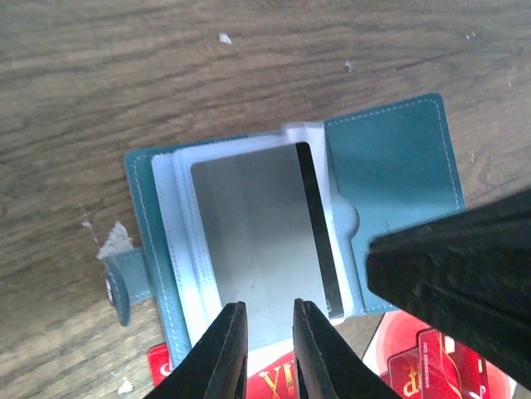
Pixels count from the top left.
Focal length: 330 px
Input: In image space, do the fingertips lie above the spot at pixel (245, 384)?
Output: Yes.
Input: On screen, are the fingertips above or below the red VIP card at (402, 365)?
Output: Above.
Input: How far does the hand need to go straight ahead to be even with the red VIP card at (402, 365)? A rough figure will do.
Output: ~6 centimeters.
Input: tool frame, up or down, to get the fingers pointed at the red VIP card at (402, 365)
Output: Down.
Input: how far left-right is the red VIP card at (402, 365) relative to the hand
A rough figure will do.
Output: 8 centimeters to the right.
